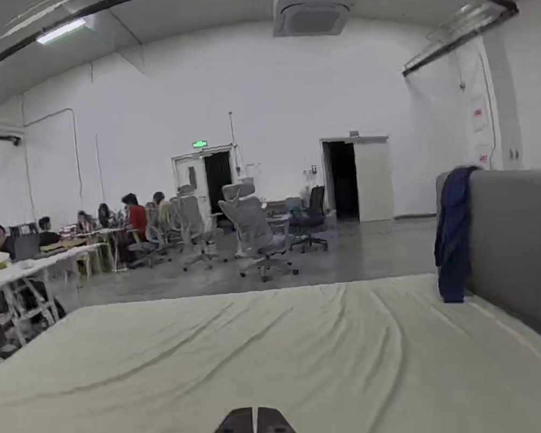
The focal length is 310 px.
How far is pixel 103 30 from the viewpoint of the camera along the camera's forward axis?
4.967 meters

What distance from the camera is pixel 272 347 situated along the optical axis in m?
0.876

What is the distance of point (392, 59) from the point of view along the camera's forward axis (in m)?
7.023

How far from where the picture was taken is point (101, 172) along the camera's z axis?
23.442ft

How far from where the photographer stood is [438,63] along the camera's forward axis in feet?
22.920

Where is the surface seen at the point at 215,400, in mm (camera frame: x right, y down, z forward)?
(-131, 434, 631)

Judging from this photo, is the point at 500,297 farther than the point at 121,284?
No

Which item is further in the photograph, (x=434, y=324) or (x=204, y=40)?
(x=204, y=40)

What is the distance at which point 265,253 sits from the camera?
10.905 ft

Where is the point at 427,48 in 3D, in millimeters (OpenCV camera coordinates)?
(3957, -4485, 6595)

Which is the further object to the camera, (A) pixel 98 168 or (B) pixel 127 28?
(A) pixel 98 168

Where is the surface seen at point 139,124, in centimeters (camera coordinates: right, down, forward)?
(-321.6, -241.7, 710.8)

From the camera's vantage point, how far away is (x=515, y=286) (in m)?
0.825

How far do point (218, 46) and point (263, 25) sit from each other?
1.234 m

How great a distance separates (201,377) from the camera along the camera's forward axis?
0.736 metres

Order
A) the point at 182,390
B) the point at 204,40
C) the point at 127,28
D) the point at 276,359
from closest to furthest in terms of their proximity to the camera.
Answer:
the point at 182,390 → the point at 276,359 → the point at 127,28 → the point at 204,40

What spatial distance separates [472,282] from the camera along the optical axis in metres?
1.086

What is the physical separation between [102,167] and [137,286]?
4860 millimetres

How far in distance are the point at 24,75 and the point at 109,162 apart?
376.5 cm

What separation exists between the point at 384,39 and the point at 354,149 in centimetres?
319.8

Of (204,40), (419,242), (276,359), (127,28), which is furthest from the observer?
(204,40)

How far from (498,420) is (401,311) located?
0.611 meters

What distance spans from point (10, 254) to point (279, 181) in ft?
19.345
